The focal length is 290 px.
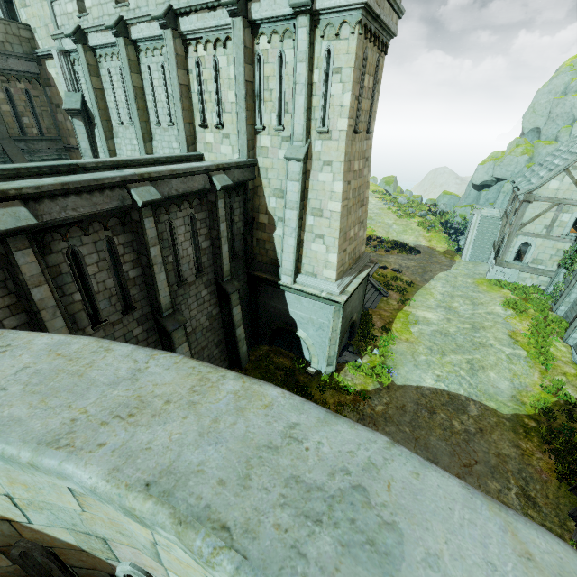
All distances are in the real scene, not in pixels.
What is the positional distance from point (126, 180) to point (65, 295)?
11.7 ft

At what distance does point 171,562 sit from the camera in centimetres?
184

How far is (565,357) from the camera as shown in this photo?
17.0 m

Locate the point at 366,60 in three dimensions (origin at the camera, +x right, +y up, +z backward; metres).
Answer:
(2.77, 8.08, -10.24)

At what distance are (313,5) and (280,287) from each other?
10275 mm

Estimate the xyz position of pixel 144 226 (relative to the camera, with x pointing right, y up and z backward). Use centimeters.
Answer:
(-437, 188, -877)

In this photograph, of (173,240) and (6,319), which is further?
(173,240)

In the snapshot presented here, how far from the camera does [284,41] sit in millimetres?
10344

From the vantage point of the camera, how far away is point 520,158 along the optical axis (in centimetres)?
3300

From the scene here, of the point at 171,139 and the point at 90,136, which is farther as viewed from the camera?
the point at 90,136

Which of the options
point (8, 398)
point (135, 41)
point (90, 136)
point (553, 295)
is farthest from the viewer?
point (553, 295)

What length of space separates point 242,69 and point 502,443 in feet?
61.4

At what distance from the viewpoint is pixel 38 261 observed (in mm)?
6707

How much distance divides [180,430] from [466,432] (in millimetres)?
15388

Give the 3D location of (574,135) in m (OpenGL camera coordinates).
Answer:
(25.18, 13.44, -25.38)

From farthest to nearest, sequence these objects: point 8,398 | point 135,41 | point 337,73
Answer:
point 135,41, point 337,73, point 8,398

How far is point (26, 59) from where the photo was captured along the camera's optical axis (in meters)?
16.7

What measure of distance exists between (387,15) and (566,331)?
816 inches

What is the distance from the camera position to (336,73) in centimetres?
991

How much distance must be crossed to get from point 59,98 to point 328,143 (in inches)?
715

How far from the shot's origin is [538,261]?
23922 millimetres

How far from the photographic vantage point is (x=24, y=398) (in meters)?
1.63

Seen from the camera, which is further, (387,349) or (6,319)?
(387,349)
